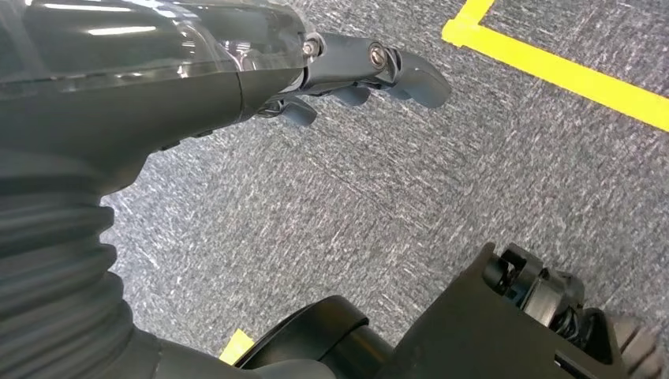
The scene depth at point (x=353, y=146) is 0.615 m.
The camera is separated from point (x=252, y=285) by 0.660 m.
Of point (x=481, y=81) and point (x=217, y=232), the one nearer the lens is point (x=481, y=81).
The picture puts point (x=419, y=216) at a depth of 0.557 m.
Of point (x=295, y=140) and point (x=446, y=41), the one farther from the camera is point (x=295, y=140).
